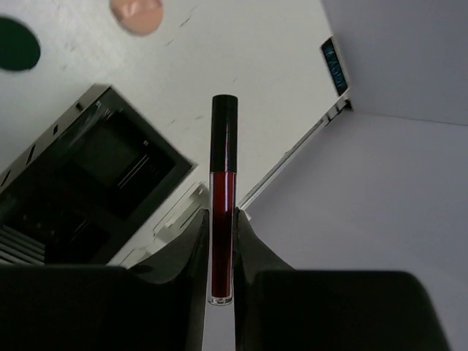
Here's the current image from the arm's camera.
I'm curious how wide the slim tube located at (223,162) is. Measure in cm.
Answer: The width across the slim tube located at (223,162) works out to 1.1cm.
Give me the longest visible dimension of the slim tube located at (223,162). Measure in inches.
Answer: Taking its longest dimension, the slim tube located at (223,162) measures about 3.8in.
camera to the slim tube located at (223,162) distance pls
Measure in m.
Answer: The slim tube located at (223,162) lies at roughly 0.137m from the camera.
